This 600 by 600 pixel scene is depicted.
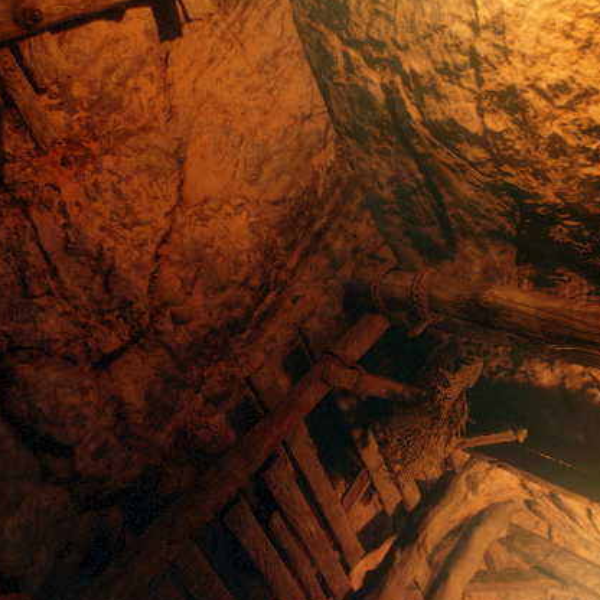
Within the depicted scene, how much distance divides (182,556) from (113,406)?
4.32 feet

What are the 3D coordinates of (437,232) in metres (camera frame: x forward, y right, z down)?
(4.92, 1.39, -0.73)

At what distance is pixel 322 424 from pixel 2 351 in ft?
11.4

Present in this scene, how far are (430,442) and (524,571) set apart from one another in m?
3.17

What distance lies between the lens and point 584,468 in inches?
208

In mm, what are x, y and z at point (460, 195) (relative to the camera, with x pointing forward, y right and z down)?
(4417, 1465, -1002)

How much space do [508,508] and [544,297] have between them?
4.31 metres

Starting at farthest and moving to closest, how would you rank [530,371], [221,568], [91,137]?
[530,371] > [221,568] > [91,137]

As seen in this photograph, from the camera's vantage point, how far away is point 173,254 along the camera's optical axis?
3.77 m

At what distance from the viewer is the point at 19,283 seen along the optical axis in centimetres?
325

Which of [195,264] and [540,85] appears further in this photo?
[195,264]

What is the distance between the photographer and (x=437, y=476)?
6265 millimetres

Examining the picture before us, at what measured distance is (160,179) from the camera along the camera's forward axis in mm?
3736

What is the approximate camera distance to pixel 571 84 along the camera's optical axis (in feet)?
10.3

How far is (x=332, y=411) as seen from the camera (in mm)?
5636

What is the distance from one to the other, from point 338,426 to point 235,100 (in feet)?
12.5

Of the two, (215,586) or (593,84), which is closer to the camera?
(593,84)

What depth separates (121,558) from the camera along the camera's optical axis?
11.6ft

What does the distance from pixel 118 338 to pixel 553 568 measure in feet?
19.9

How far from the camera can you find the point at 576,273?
164 inches

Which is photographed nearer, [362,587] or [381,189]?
[381,189]

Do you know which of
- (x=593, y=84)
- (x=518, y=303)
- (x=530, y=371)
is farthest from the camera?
(x=530, y=371)

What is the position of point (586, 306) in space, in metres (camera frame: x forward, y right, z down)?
(3.50, 1.94, 0.01)
